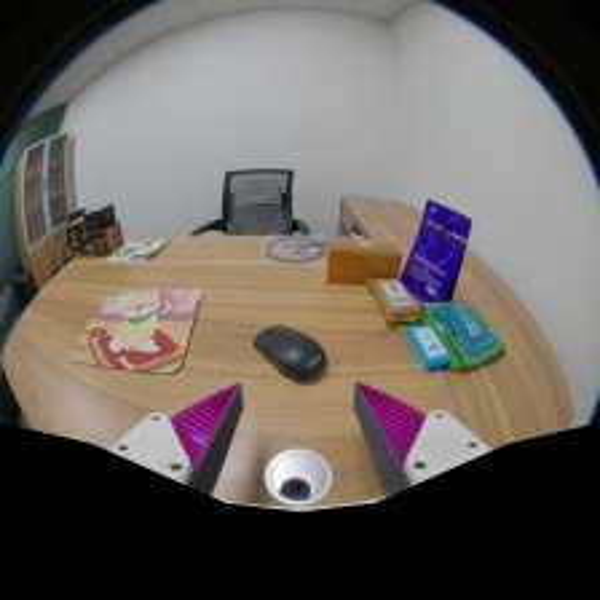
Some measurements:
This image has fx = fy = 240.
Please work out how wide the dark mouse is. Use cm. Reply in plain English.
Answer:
I'd say 5.6 centimeters.
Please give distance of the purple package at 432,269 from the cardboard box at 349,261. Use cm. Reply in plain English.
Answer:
Looks like 17.1 centimeters.
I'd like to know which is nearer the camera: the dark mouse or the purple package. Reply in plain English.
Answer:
The closer one is the dark mouse.
